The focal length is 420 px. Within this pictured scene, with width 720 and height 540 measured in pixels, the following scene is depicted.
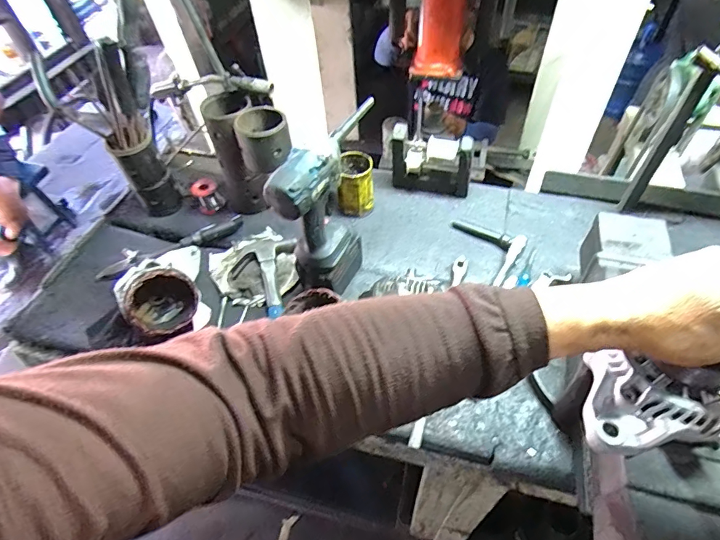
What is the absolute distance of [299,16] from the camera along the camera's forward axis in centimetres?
86.5

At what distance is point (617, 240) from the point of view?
637 mm

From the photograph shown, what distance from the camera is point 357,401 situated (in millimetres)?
279

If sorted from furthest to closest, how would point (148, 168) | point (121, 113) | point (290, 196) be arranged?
point (148, 168) > point (121, 113) > point (290, 196)

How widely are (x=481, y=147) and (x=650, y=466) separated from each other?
3.033ft

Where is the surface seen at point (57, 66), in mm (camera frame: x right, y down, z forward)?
(-1181, -800, 1722)

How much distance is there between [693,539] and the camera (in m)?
0.302

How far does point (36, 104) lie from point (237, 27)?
91.1 centimetres

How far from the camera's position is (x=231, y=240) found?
2.779ft

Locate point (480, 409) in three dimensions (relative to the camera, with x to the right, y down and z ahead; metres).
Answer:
(0.180, 0.207, 0.617)

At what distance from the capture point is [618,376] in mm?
324

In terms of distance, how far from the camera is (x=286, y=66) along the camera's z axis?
92.2 cm

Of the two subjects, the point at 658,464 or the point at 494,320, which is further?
the point at 658,464

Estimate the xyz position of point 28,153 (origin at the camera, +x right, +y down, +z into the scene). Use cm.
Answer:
(-147.2, -52.1, 196.2)

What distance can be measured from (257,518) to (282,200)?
1043 mm

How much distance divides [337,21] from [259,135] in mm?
557

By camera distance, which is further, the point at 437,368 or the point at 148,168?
the point at 148,168

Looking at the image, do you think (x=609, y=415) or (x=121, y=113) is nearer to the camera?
(x=609, y=415)

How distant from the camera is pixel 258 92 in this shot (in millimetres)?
759

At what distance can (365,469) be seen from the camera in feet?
3.934

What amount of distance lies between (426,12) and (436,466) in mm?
896

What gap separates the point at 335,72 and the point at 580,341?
1.127 metres

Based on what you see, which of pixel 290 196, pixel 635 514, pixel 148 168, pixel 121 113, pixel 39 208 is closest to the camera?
pixel 635 514
